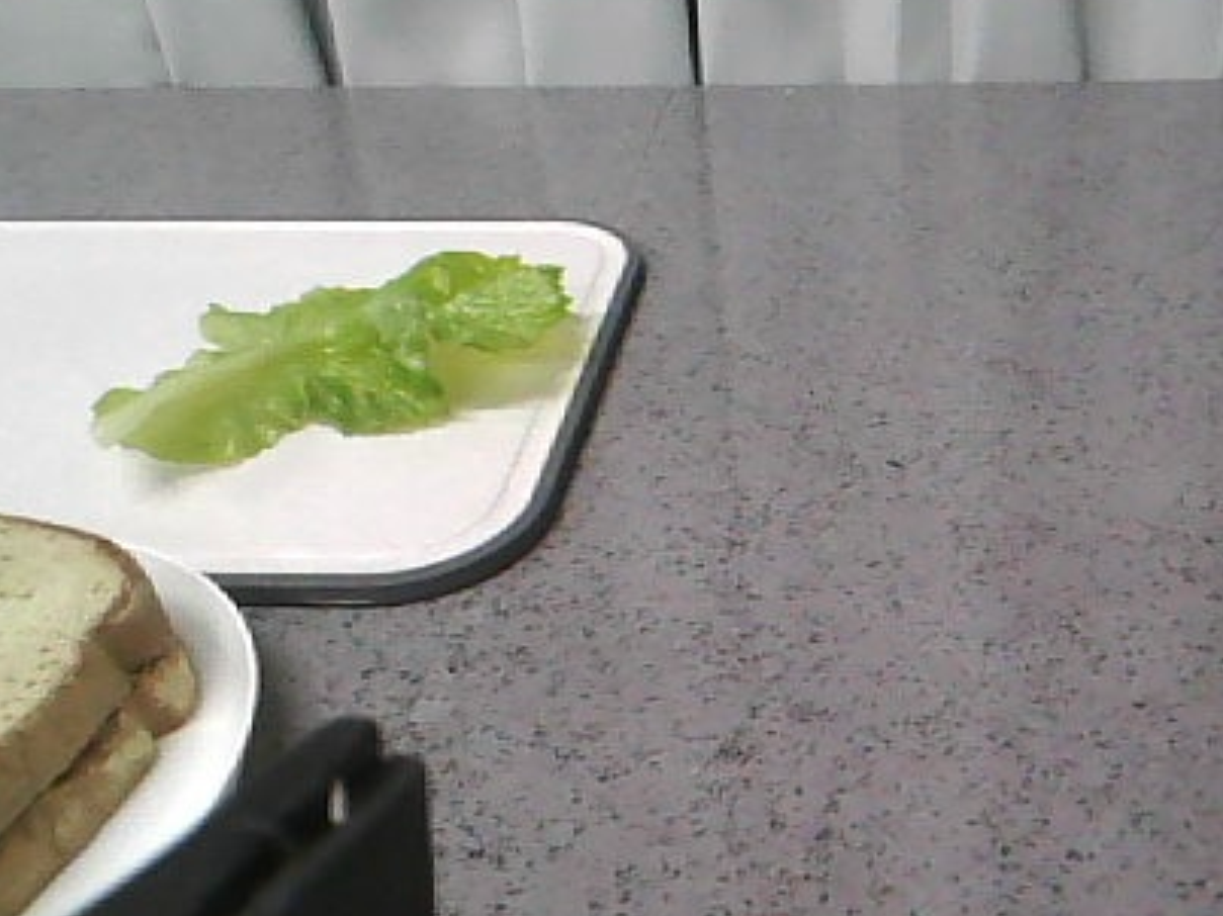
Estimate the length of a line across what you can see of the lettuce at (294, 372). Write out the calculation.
True span ≈ 15.0 cm
Opposite edges: (95, 420), (567, 308)
Span in pixels = √((567 - 95)² + (420 - 308)²) = 485 px
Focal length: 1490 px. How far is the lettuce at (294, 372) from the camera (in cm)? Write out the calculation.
Depth = focal length × true span / span in pixels = 1490 × 15.0 / 485 = 46.1 cm
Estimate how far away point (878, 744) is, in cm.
37.2
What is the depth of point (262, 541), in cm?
44.2
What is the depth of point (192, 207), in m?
0.667
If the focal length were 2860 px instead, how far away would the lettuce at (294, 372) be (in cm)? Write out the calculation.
Depth = focal length × true span / span in pixels = 2860 × 15.0 / 485 = 88.5 cm
